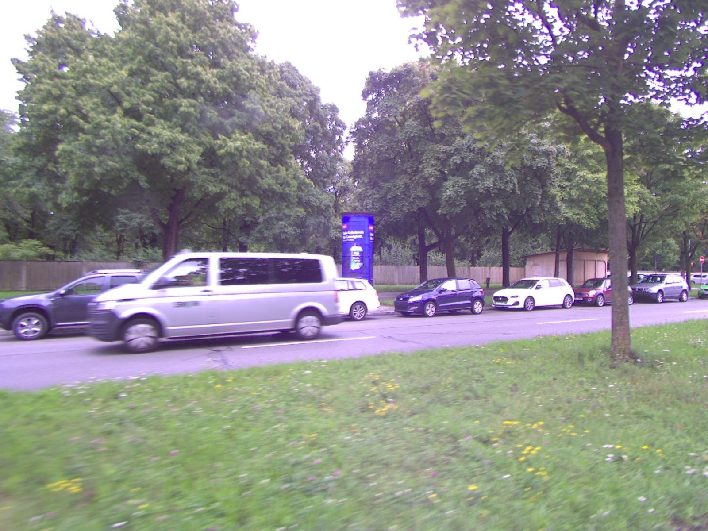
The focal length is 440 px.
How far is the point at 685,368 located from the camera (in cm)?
526

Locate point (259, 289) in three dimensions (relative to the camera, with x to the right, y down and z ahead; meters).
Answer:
(-2.03, 0.50, 9.54)

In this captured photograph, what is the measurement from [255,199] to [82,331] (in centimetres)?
813

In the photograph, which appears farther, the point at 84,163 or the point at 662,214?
the point at 662,214

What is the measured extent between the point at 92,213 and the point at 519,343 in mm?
20888

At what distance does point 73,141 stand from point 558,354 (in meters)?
15.6

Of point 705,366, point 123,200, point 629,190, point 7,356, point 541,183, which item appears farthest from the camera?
point 629,190

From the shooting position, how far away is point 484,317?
47.0 feet

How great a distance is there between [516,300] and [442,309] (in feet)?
11.6

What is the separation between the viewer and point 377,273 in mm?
40326

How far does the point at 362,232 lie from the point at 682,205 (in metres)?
21.8

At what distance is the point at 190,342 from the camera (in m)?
8.79

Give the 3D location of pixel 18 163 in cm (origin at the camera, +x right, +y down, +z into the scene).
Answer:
(-1308, -382, 1769)

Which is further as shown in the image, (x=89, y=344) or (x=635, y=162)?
(x=89, y=344)

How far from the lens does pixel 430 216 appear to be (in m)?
27.2

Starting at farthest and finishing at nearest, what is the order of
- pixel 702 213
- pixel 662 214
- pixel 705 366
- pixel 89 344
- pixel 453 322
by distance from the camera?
1. pixel 702 213
2. pixel 662 214
3. pixel 453 322
4. pixel 89 344
5. pixel 705 366

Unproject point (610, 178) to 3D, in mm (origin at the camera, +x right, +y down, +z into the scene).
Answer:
(3642, -1184, 6020)

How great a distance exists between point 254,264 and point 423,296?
8162 millimetres

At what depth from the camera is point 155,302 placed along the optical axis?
8784 millimetres

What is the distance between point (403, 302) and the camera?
1621 cm

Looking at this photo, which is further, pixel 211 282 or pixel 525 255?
pixel 525 255

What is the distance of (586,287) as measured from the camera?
21812 mm

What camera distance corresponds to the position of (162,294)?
881cm
